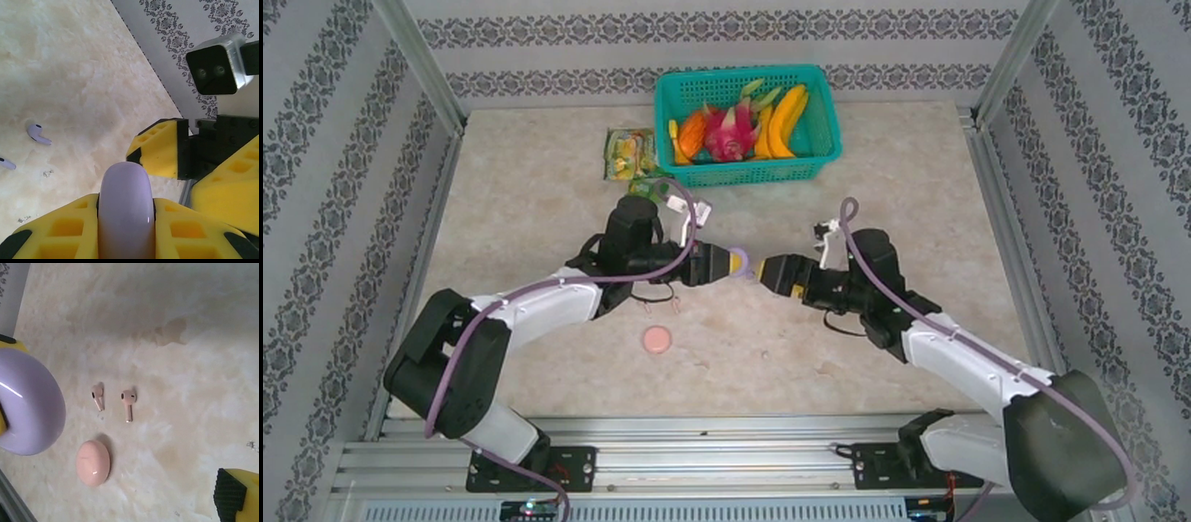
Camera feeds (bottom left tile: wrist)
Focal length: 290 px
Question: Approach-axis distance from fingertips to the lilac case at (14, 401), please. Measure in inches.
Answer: 1 in

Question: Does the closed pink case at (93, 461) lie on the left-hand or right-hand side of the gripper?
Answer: Left

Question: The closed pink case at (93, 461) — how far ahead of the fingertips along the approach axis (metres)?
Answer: 0.16 m

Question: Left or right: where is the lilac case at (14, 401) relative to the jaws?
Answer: Left

